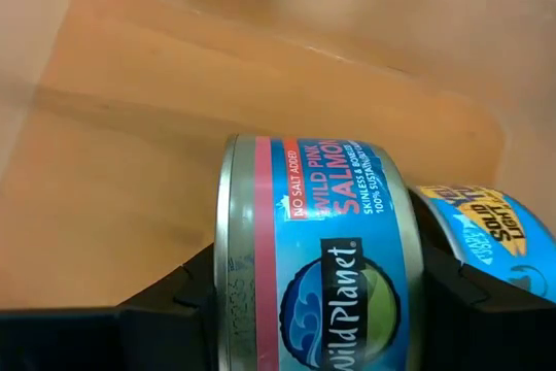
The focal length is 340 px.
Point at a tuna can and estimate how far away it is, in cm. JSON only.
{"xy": [319, 261], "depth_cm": 6.8}
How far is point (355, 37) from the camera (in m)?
0.167
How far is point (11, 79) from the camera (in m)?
0.165
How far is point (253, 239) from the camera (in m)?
0.069
